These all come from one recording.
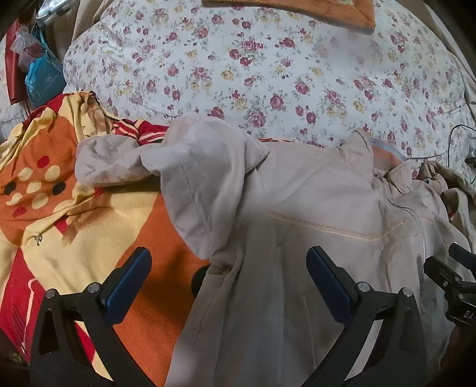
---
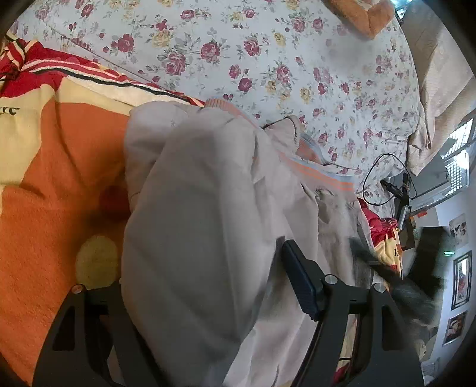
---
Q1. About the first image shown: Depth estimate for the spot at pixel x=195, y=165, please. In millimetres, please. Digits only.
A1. 123

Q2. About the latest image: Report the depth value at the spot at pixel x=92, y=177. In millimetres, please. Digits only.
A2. 106

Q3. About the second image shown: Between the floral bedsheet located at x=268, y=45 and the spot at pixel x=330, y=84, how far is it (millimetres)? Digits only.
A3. 159

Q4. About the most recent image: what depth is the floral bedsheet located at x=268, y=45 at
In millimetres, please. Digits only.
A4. 196

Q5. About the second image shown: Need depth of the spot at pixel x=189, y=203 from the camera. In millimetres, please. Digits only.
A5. 80

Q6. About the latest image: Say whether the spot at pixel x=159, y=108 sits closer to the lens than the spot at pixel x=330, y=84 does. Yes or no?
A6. Yes

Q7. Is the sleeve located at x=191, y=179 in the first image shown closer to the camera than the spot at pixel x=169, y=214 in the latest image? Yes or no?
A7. No

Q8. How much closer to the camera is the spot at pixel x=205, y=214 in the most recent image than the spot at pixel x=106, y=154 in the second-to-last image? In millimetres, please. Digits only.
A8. 168

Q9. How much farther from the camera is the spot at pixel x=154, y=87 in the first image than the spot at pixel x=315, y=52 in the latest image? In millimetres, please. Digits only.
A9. 94

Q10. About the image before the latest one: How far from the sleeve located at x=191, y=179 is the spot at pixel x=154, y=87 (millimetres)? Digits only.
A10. 323

